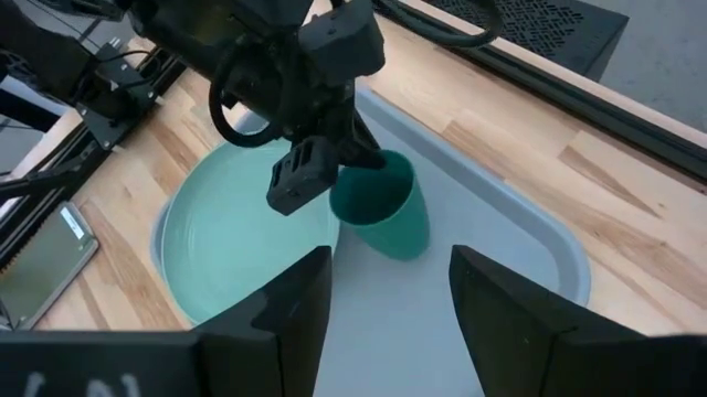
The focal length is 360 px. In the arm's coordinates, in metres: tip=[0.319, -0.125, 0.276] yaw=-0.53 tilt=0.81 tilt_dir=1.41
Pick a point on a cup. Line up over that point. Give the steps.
Cup: pixel (377, 200)
Going straight down, the gripper lands at: (469, 321)
Gap right in the picture ≈ -0.072 m
Gap up in the picture ≈ 0.115 m
Picture right, in the arm's axes = (cos(yaw), sin(yaw)) = (cos(-0.53), sin(-0.53)) = (0.863, -0.506)
Picture up, in the arm's axes = (-sin(yaw), cos(yaw)) = (0.506, 0.863)
Move = gap right × picture right + gap up × picture up = -0.072 × (0.863, -0.506) + 0.115 × (0.506, 0.863) = (-0.004, 0.136) m
Target = tip + move = (0.319, -0.125) + (-0.004, 0.136) = (0.315, 0.011) m
Length of the move = √((-0.004)² + 0.136²) = 0.136 m
Lined up already (within 0.02 m)? 0.136 ≥ 0.02, so no
